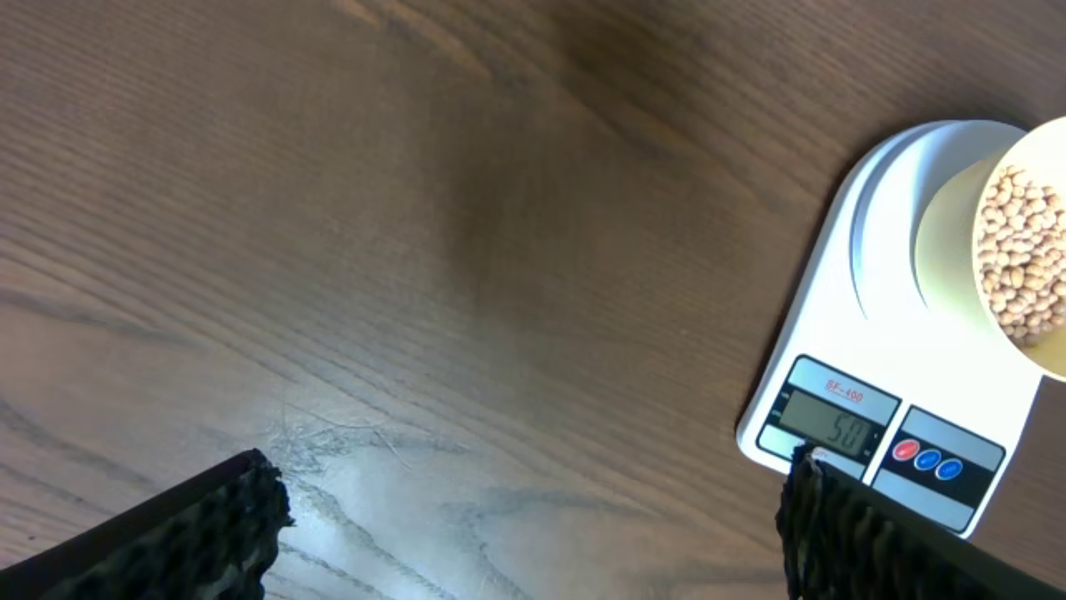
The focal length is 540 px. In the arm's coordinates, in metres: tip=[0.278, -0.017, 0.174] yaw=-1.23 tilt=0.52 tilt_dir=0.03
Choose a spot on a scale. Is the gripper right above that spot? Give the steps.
Scale: at (886, 389)
Spot straight below the gripper: (472, 382)
Gap right in the picture ≈ 0.217 m
Gap up in the picture ≈ -0.004 m
Picture right, in the arm's axes = (cos(yaw), sin(yaw)) = (cos(-1.23), sin(-1.23)) = (0.334, -0.942)
Picture up, in the arm's axes = (-sin(yaw), cos(yaw)) = (0.942, 0.334)
Move = gap right * picture right + gap up * picture up = 0.217 * (0.334, -0.942) + (-0.004) * (0.942, 0.334) = (0.069, -0.206) m
Goal = tip + move = (0.278, -0.017) + (0.069, -0.206) = (0.347, -0.223) m
Length of the move = sqrt(0.069^2 + (-0.206)^2) = 0.217 m
Lined up (within 0.02 m)? 0.217 >= 0.02, so no
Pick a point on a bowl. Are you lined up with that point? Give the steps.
Bowl: at (950, 227)
Spot straight below the gripper: (472, 382)
Gap right in the picture ≈ 0.211 m
Gap up in the picture ≈ 0.075 m
Picture right, in the arm's axes = (cos(yaw), sin(yaw)) = (cos(-1.23), sin(-1.23)) = (0.334, -0.942)
Picture up, in the arm's axes = (-sin(yaw), cos(yaw)) = (0.942, 0.334)
Move = gap right * picture right + gap up * picture up = 0.211 * (0.334, -0.942) + 0.075 * (0.942, 0.334) = (0.141, -0.174) m
Goal = tip + move = (0.278, -0.017) + (0.141, -0.174) = (0.419, -0.191) m
Length of the move = sqrt(0.141^2 + (-0.174)^2) = 0.224 m
Lined up (within 0.02 m)? 0.224 >= 0.02, so no
